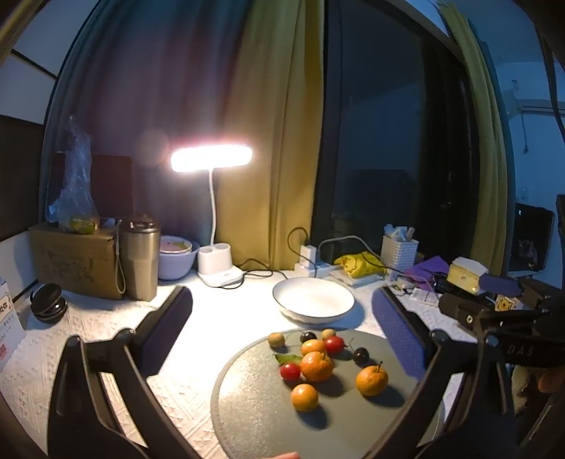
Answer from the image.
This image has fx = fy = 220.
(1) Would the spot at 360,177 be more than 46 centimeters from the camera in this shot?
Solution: yes
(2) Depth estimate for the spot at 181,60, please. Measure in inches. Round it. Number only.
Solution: 16
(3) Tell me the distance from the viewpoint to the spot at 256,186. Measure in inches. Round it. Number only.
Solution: 21
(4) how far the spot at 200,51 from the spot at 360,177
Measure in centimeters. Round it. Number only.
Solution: 68
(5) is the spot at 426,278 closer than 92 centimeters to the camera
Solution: yes
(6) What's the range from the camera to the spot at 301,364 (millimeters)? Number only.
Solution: 245
